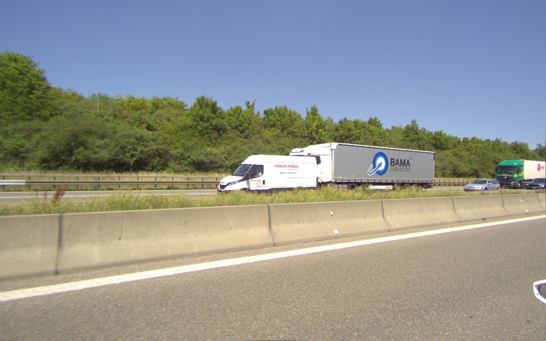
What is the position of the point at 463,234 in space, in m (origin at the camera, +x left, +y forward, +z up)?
(-4.71, 6.99, -1.50)

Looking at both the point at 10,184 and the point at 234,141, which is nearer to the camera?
the point at 10,184

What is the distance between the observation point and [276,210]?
598 centimetres

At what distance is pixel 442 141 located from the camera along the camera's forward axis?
7032cm

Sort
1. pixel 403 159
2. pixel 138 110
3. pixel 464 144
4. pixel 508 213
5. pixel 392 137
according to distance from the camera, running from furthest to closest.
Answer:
pixel 464 144 → pixel 392 137 → pixel 138 110 → pixel 403 159 → pixel 508 213

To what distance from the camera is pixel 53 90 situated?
3597 cm

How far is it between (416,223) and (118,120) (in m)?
35.8

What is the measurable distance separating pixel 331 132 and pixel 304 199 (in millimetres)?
51532

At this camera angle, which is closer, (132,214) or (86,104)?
(132,214)

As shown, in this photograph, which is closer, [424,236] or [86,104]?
[424,236]

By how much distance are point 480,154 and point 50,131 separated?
276 ft

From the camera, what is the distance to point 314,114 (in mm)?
54195

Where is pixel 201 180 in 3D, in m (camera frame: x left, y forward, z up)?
(6.63, 25.15, -0.73)

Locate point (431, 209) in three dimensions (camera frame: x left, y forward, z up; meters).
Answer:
(-4.92, 8.80, -1.10)

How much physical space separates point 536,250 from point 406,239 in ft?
8.05

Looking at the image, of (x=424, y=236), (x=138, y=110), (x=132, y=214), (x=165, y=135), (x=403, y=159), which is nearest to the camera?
(x=132, y=214)

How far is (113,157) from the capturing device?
30.5 metres

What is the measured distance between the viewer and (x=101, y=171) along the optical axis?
25176 millimetres

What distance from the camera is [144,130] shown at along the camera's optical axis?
108ft

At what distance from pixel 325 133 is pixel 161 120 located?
31890mm

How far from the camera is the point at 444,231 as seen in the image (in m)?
7.41

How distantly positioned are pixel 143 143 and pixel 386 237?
3176cm

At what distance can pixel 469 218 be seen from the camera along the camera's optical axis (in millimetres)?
9369
